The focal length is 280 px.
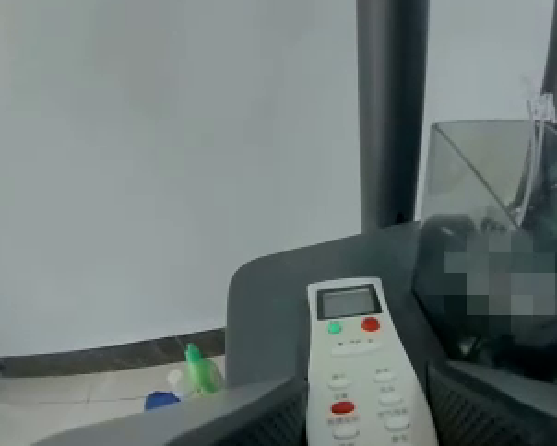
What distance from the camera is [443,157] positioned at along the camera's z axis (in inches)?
3.98

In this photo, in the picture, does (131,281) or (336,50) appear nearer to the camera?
(336,50)

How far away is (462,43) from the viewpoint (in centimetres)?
43.8

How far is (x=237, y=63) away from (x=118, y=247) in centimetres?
50.3

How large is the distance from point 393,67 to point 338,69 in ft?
1.301

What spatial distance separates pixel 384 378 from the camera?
3.44 inches

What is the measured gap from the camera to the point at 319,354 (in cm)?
10.4

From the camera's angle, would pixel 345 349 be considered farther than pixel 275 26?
No

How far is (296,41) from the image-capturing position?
18.69 inches

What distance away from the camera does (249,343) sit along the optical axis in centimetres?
15.3

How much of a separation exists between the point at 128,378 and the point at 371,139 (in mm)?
1052

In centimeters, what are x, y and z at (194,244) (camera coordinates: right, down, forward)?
(-20.2, 4.9, 68.4)

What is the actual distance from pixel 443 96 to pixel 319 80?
0.271m

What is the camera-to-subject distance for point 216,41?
47.3 centimetres

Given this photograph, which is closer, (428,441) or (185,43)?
(428,441)

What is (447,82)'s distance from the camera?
1.582 feet

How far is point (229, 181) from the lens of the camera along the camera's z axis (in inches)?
24.01

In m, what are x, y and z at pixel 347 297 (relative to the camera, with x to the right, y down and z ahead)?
(0.031, 0.035, 0.125)

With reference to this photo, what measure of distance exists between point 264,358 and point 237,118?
49.2 centimetres

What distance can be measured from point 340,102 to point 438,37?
0.814 feet

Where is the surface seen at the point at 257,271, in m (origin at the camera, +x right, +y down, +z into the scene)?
(-0.015, 0.033, 0.192)

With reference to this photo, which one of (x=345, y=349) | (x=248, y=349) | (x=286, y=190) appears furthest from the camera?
(x=286, y=190)

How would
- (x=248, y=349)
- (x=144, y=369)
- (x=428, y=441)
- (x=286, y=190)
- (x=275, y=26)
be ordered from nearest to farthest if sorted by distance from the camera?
(x=428, y=441) → (x=248, y=349) → (x=275, y=26) → (x=286, y=190) → (x=144, y=369)
